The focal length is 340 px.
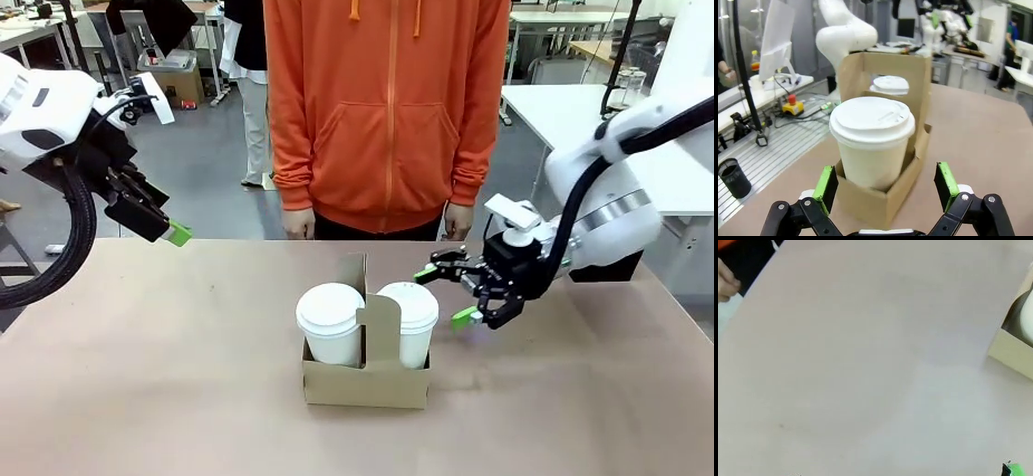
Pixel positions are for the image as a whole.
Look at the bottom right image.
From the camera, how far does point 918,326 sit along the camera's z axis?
437 mm

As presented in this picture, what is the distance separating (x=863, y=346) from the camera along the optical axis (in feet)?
1.451

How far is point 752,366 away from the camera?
465 mm

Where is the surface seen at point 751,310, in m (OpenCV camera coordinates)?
(-0.191, -0.077, 0.493)

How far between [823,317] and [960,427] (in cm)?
23.8

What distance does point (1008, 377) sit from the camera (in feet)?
1.301

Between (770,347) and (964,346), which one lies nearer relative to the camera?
(964,346)

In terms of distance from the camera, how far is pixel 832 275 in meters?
0.483

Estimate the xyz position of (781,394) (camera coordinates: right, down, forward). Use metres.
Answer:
(-0.129, 0.048, 0.444)

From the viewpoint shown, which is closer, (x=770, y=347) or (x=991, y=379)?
(x=991, y=379)

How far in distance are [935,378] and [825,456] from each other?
6.71 inches

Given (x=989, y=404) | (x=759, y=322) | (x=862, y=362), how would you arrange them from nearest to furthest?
(x=989, y=404) < (x=862, y=362) < (x=759, y=322)

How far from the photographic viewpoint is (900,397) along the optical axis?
41.4cm

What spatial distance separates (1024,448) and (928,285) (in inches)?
9.78

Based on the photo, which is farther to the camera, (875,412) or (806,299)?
(806,299)

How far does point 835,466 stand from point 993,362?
23.9 cm

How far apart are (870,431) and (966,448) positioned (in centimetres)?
12.2

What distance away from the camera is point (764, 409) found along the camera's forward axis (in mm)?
443

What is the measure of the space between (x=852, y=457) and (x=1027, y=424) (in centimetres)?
22.3

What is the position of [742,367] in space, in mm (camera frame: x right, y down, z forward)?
(-196, 11, 467)

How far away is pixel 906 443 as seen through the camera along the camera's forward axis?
15.63 inches

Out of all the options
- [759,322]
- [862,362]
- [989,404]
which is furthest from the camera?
[759,322]

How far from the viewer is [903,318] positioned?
0.444 m
